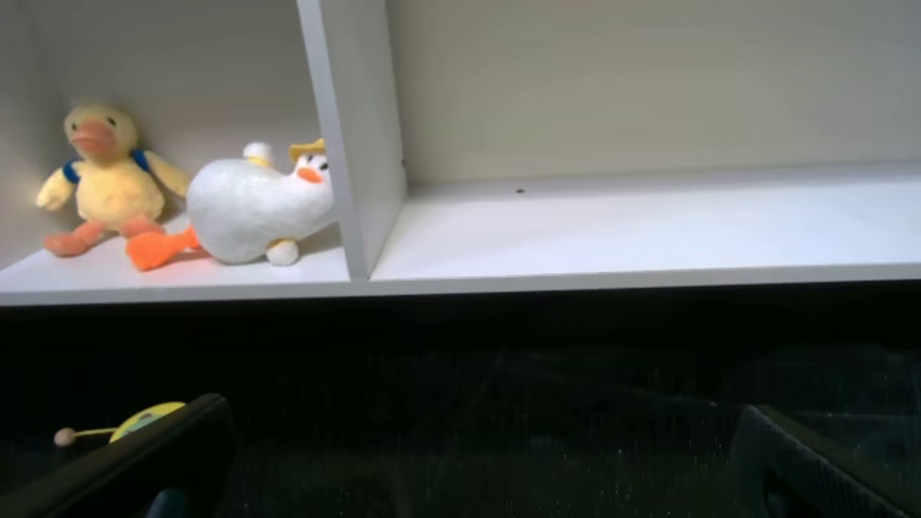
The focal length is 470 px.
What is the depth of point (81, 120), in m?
0.394
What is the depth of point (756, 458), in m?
0.078
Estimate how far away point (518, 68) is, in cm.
43.6
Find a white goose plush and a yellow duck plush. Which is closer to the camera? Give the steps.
White goose plush: pixel (253, 209), depth ~ 32.9 cm
Yellow duck plush: pixel (97, 180), depth ~ 40.4 cm
Depths: 32.9 < 40.4
Closer: white goose plush
